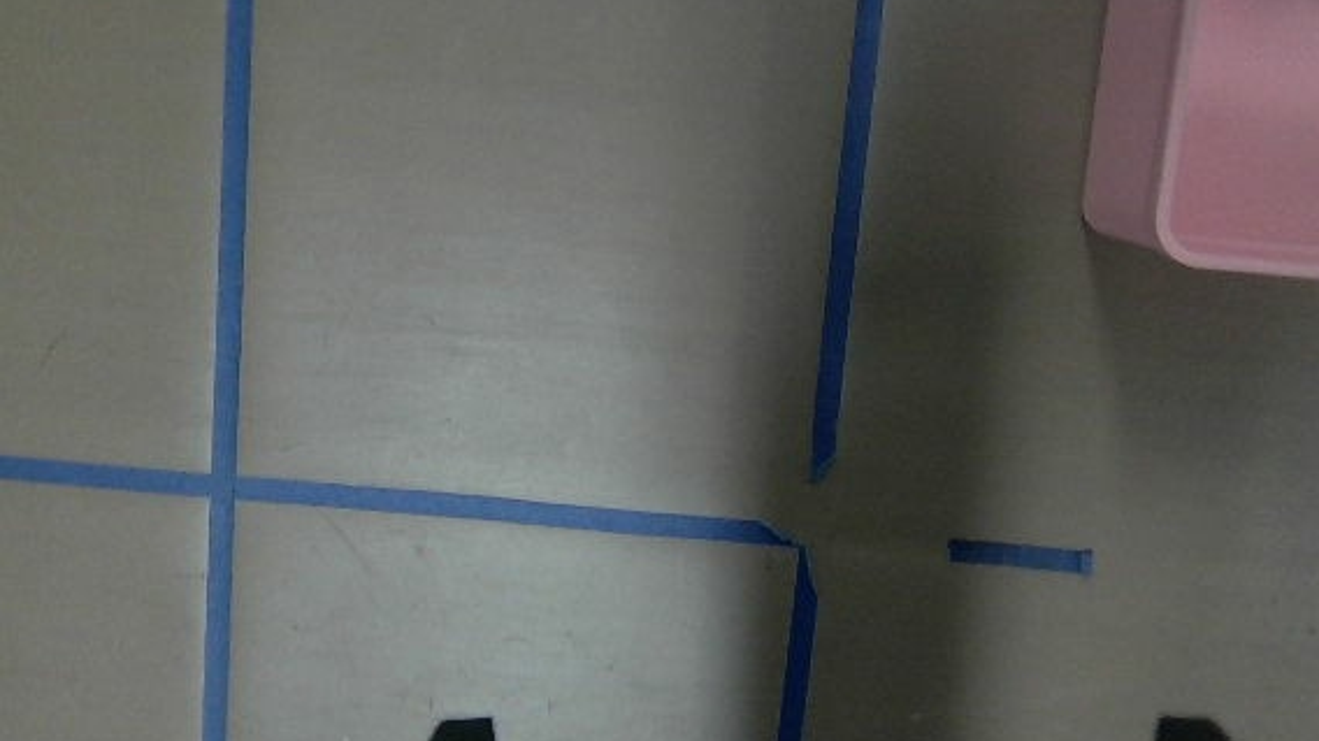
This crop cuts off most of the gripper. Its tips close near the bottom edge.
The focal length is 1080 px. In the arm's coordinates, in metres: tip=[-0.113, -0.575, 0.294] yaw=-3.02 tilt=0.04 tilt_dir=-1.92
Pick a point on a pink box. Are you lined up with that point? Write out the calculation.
Pink box: pixel (1292, 110)
Spot straight below the gripper: (772, 426)
Gap right in the image ~ 0.217 m
Gap up in the image ~ 0.129 m
Image right, in the arm's axes = (cos(yaw), sin(yaw)) = (cos(-3.02), sin(-3.02)) = (-0.993, -0.121)
Image up, in the arm's axes = (-sin(yaw), cos(yaw)) = (0.121, -0.993)
Move = gap right * image right + gap up * image up = 0.217 * (-0.993, -0.121) + 0.129 * (0.121, -0.993) = (-0.200, -0.154) m
New position = tip + move = (-0.113, -0.575) + (-0.200, -0.154) = (-0.313, -0.729) m
Length of the move = sqrt((-0.200)**2 + (-0.154)**2) = 0.252 m
Lined up (within 0.02 m)? 0.252 >= 0.02, so no
